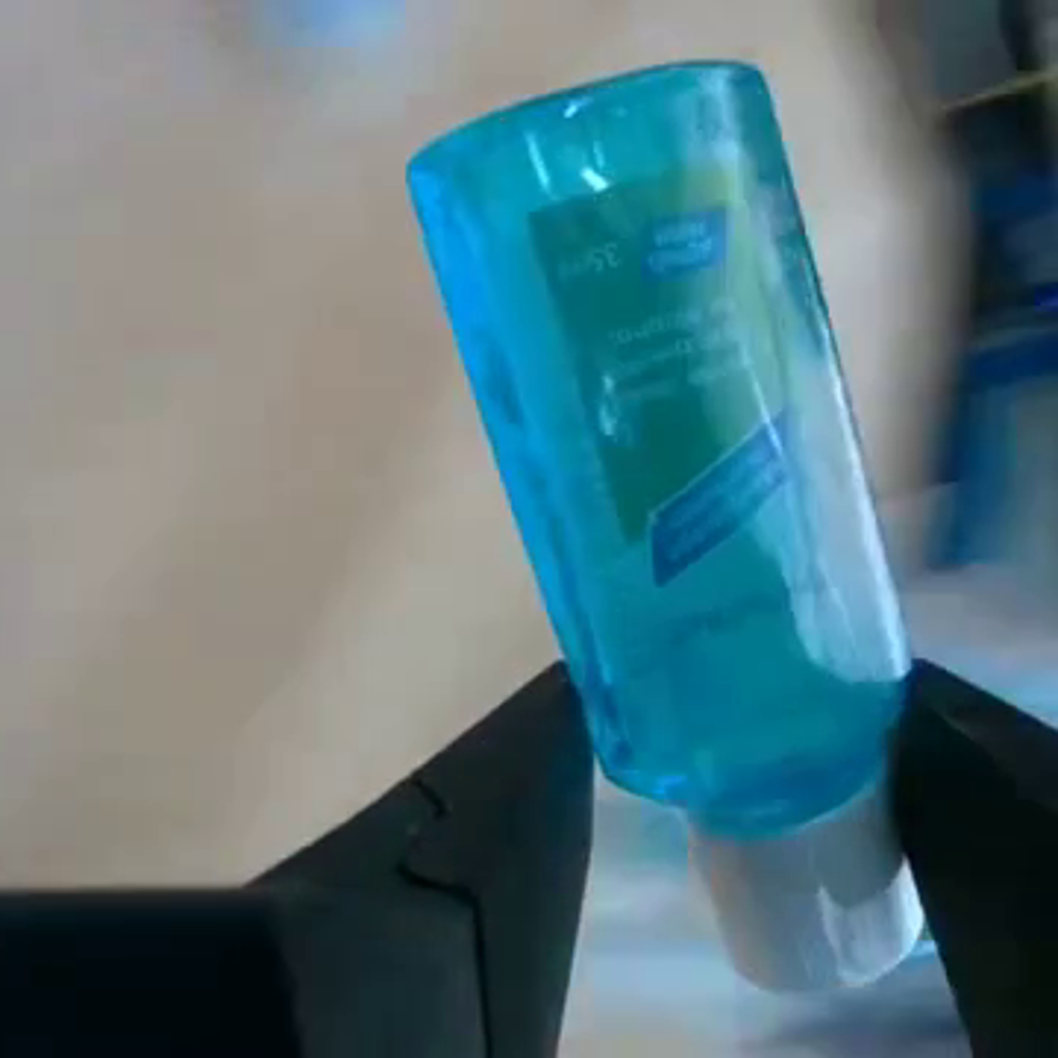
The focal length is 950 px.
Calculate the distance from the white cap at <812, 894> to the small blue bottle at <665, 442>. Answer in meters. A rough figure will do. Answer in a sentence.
Between the white cap at <812, 894> and the small blue bottle at <665, 442>, the distance is 0.05 m.
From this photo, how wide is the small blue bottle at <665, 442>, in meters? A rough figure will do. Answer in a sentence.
A grasp on the small blue bottle at <665, 442> requires a jaw opening of about 0.03 m.
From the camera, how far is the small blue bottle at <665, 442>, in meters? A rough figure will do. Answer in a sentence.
The distance between the lens and the small blue bottle at <665, 442> is 0.08 m.
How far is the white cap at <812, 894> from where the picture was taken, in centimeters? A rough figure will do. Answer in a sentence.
The camera sees the white cap at <812, 894> at a depth of 9 cm.
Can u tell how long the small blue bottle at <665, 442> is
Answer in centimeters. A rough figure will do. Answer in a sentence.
The longest measurement of the small blue bottle at <665, 442> is around 9 cm.
